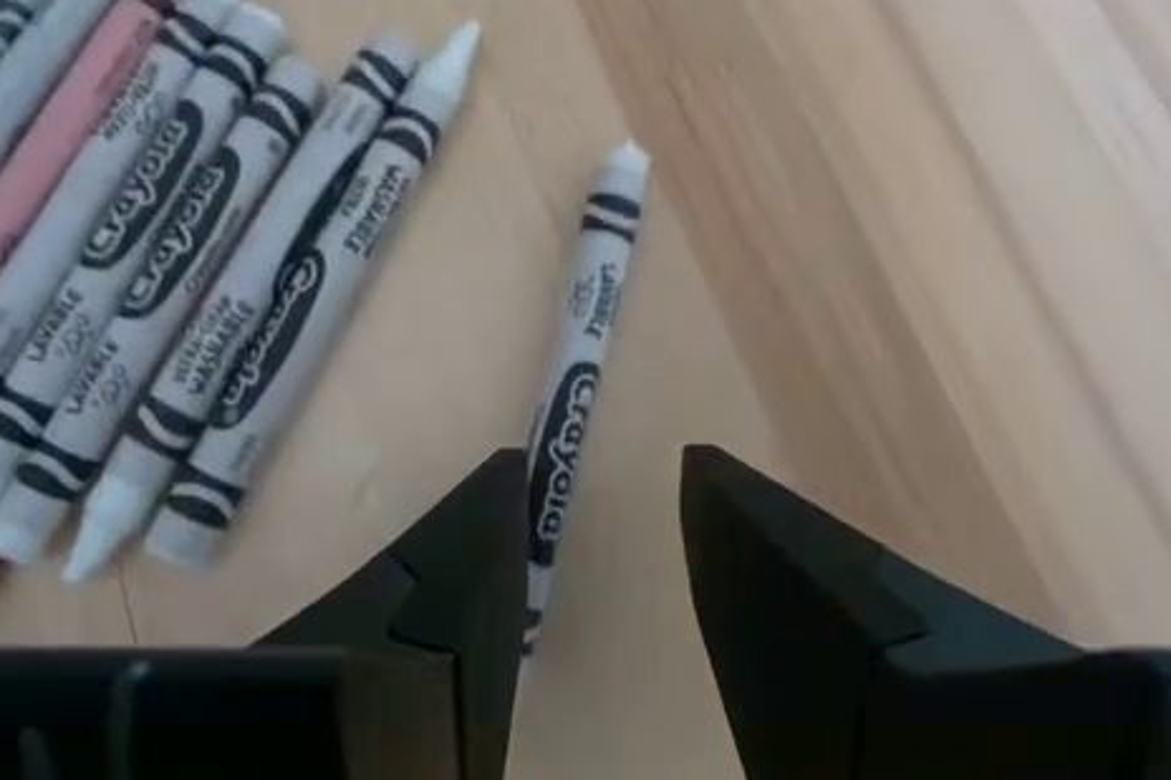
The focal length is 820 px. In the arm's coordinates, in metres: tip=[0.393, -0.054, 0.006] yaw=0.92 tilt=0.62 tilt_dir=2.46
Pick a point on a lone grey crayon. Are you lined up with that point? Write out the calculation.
Lone grey crayon: pixel (581, 382)
Going straight down, the gripper lands at: (606, 482)
Offset right in the image ~ -0.005 m
Offset up in the image ~ 0.014 m
Image right, in the arm's axes = (cos(yaw), sin(yaw)) = (cos(0.92), sin(0.92)) = (0.606, 0.796)
Image up, in the arm's axes = (-sin(yaw), cos(yaw)) = (-0.796, 0.606)
Move = offset right * image right + offset up * image up = -0.005 * (0.606, 0.796) + 0.014 * (-0.796, 0.606) = (-0.014, 0.005) m
Target = tip + move = (0.393, -0.054) + (-0.014, 0.005) = (0.379, -0.049) m
Distance to move = sqrt((-0.014)**2 + 0.005**2) = 0.015 m
Lined up (within 0.02 m)? 0.015 < 0.02, so yes
